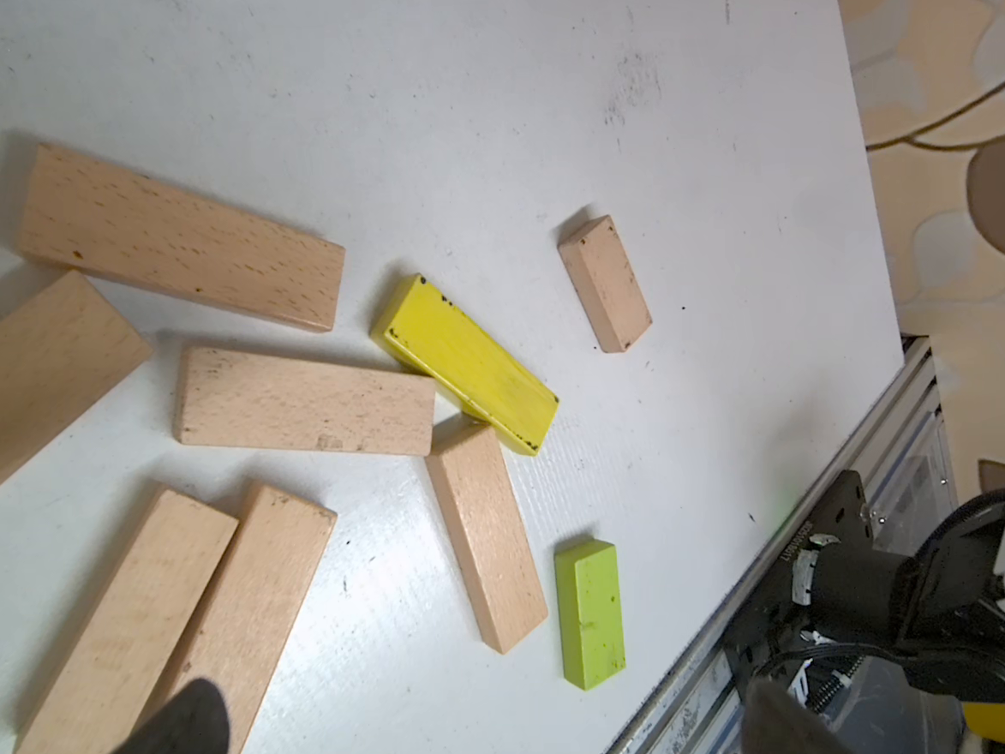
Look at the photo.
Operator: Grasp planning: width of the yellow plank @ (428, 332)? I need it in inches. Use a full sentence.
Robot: The estimated width of the yellow plank @ (428, 332) is 1.1 in.
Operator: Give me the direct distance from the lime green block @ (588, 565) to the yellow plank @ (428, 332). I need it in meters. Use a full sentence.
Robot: The actual distance between the lime green block @ (588, 565) and the yellow plank @ (428, 332) is close to 0.132 m.
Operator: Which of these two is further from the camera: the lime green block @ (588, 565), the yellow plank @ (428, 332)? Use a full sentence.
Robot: Of the lime green block @ (588, 565) and the yellow plank @ (428, 332), the one sitting further away is the lime green block.
